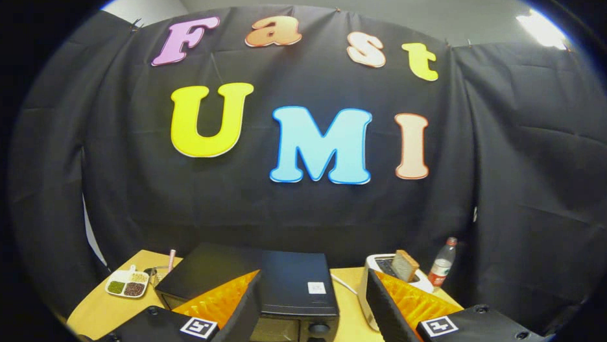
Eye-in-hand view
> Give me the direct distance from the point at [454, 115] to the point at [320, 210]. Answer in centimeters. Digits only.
83.5
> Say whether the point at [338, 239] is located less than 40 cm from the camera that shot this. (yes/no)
no
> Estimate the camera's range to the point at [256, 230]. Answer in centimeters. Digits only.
77.4
